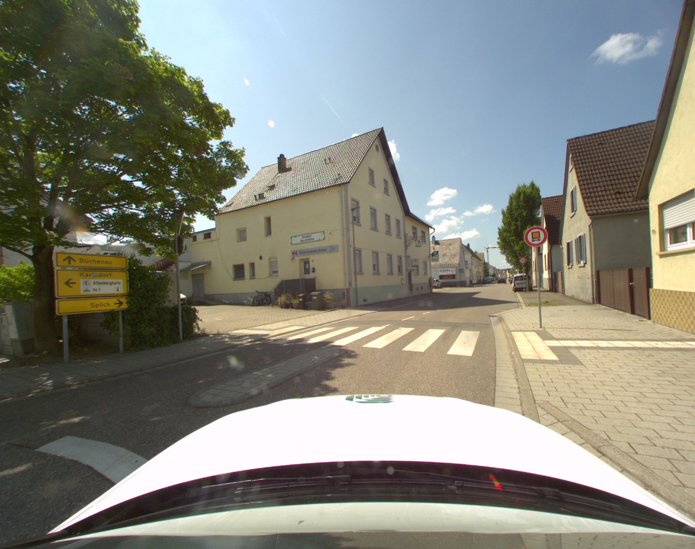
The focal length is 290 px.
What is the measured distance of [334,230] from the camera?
19.3 meters

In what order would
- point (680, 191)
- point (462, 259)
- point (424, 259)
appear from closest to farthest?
point (680, 191) → point (424, 259) → point (462, 259)

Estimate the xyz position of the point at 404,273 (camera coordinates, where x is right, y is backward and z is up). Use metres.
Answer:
(5.48, -27.31, 0.04)

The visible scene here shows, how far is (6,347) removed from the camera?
848cm

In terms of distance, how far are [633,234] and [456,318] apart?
29.7 ft

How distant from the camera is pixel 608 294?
1165 centimetres

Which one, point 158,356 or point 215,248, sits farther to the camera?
point 215,248

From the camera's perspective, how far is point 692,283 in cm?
596

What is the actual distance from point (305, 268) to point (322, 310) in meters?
4.89

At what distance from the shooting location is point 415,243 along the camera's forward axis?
1202 inches

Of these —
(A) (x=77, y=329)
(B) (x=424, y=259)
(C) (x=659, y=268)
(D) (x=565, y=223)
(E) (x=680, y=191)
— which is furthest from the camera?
(B) (x=424, y=259)

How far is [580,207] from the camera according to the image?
49.1 ft

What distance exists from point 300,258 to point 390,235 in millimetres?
8497

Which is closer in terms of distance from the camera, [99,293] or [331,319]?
[99,293]

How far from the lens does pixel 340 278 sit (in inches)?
749

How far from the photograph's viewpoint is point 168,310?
31.4ft

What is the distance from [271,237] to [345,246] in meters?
6.66

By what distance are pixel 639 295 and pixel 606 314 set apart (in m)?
1.09

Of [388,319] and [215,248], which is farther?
[215,248]

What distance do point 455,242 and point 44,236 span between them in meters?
56.1

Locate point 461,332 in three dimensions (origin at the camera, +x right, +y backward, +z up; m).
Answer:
(3.31, -8.12, -1.65)

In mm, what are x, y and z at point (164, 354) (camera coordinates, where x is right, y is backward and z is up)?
(-4555, -7503, -1989)

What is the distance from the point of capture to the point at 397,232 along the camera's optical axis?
26.9m
